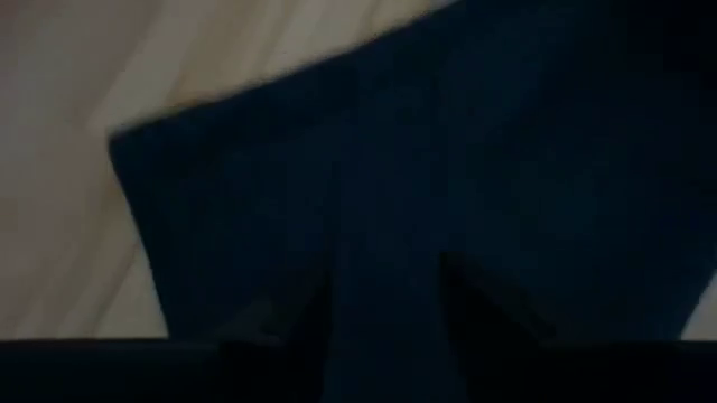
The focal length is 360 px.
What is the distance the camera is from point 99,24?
16.8cm

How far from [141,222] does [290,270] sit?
0.07m

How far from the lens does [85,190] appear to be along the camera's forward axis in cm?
15.0

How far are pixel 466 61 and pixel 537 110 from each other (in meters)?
0.04

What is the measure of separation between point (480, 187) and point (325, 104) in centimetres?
8.1

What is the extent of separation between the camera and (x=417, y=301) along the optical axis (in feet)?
0.49

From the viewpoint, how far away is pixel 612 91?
181 millimetres

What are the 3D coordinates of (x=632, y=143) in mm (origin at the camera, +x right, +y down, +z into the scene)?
(132, -30, 175)

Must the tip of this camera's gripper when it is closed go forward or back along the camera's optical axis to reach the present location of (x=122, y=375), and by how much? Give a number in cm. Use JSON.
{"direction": "back", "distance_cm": 7.5}

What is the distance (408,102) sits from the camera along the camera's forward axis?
17.3 cm

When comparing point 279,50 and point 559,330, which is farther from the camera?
point 279,50

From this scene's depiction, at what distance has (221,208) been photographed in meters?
0.16

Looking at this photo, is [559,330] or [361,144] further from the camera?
[361,144]

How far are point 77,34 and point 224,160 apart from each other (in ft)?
0.30

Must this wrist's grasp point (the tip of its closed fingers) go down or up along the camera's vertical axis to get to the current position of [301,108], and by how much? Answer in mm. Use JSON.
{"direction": "up", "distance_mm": 64}

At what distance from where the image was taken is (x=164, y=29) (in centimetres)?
17.1

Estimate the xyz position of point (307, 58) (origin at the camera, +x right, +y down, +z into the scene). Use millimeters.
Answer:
(-26, -71, 175)

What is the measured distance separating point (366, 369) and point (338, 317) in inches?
0.91

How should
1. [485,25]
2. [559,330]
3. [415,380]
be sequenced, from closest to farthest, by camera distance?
[559,330]
[415,380]
[485,25]

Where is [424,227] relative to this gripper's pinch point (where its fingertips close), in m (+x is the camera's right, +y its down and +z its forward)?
(0.017, -0.009, 0.049)

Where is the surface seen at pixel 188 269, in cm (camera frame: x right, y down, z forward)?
(-7.1, 2.6, 14.9)

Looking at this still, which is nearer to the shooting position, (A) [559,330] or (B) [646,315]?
(A) [559,330]

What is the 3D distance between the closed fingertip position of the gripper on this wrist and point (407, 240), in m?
0.05

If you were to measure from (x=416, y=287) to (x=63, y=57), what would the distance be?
18.8cm

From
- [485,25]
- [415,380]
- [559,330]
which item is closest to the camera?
[559,330]

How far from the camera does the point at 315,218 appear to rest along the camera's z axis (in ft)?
0.51

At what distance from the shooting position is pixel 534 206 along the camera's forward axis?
0.542ft
